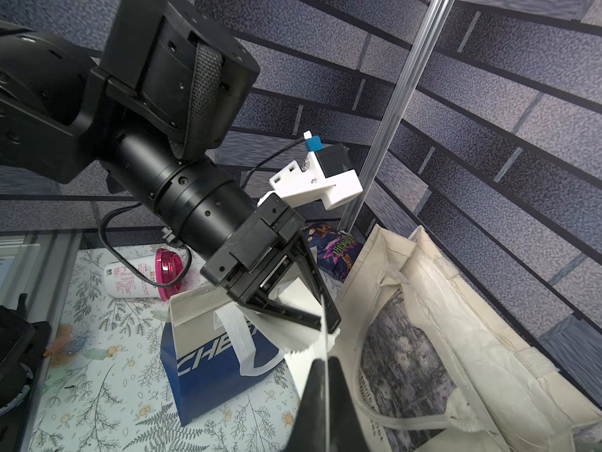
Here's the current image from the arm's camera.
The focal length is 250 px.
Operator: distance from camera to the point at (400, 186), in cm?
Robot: About 70.6 centimetres
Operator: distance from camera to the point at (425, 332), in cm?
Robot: About 32.2 centimetres
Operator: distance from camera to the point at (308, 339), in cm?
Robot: About 20.0 centimetres
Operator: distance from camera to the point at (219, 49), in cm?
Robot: About 14.5 centimetres
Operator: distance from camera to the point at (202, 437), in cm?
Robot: About 40.3 centimetres
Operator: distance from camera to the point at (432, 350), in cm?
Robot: About 34.6 centimetres
